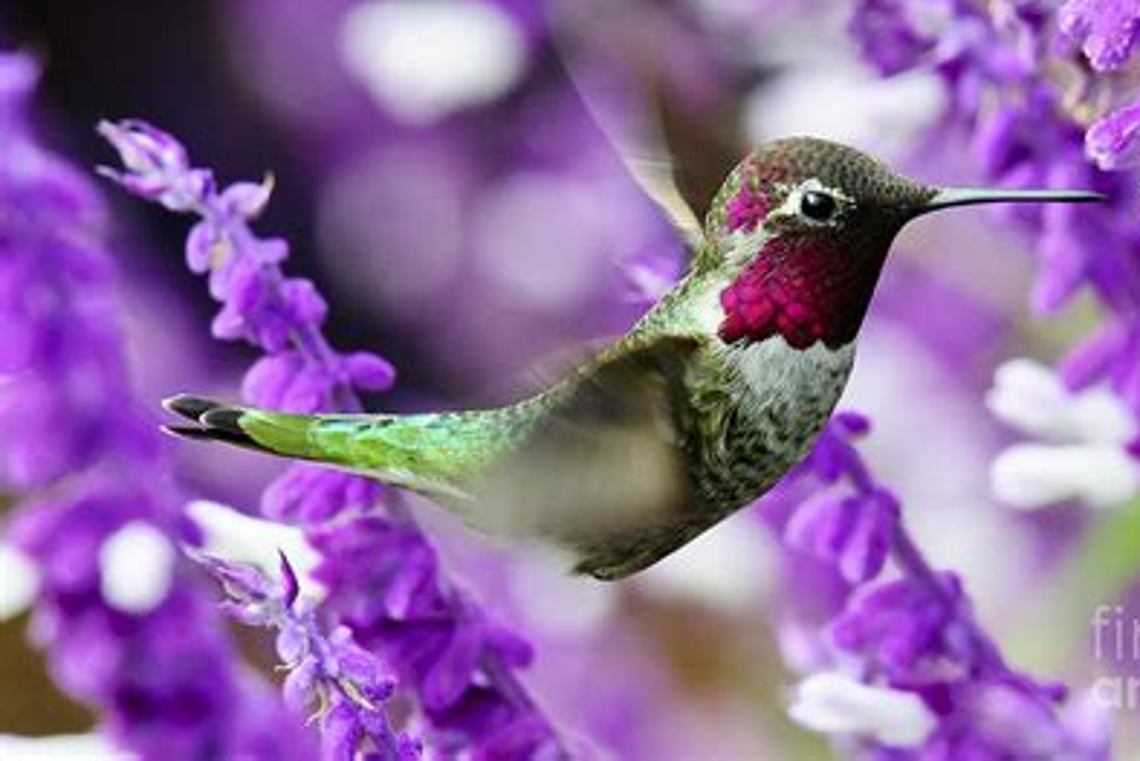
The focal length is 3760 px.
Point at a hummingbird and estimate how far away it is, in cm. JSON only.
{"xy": [661, 380], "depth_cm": 37.5}
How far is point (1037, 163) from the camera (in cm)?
43.3
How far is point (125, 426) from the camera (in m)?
0.463
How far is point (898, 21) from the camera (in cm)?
43.8
